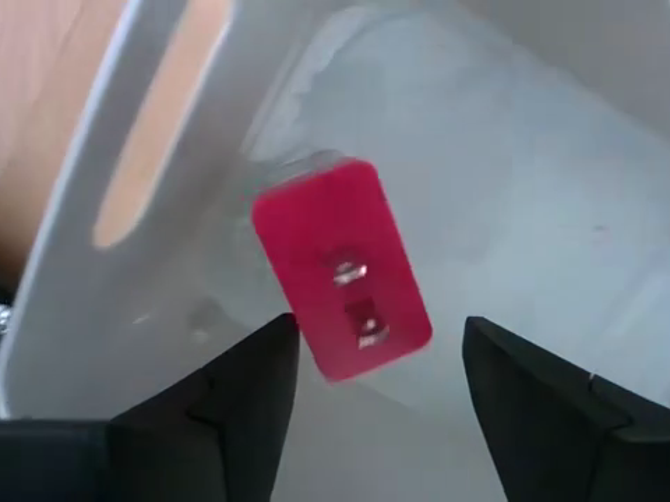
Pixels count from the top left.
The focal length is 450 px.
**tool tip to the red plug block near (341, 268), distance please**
It measures 0.02 metres.

